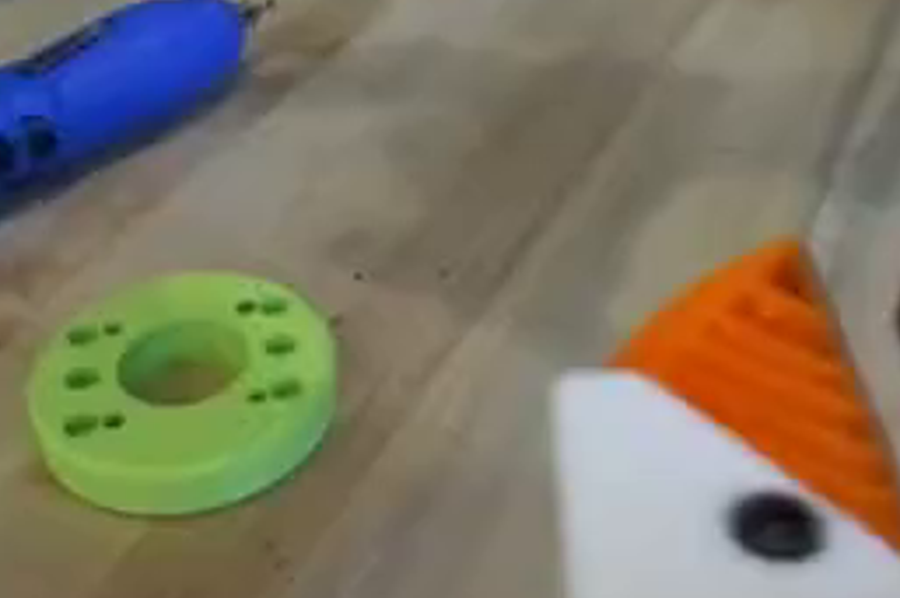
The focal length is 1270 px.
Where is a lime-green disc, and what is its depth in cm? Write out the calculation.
Position in the image: (180, 379)
Opposite edges: (29, 393), (334, 393)
Size in pixels = 334 − 29 = 305 px
Actual size ≈ 8.9 cm
Distance from the camera = focal length × actual size ÷ size in pixels = 1270 × 8.9 ÷ 305 = 37.1 cm
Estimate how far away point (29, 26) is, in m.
0.592
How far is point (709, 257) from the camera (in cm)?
46.6
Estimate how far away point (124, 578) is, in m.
0.346
